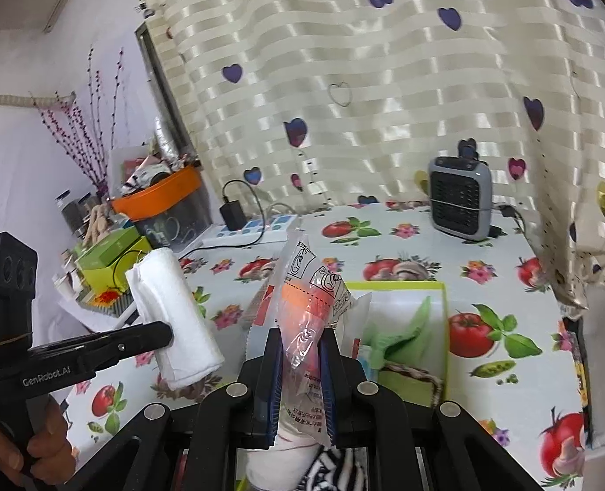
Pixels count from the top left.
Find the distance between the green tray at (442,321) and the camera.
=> 0.281 metres
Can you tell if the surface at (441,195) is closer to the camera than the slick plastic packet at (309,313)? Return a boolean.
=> false
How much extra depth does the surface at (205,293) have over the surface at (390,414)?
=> 0.433 metres
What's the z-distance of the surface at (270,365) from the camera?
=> 0.085 metres
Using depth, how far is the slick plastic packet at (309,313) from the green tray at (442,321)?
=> 0.248 metres
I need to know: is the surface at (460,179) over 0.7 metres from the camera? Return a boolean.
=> false
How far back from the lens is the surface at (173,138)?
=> 0.721 metres
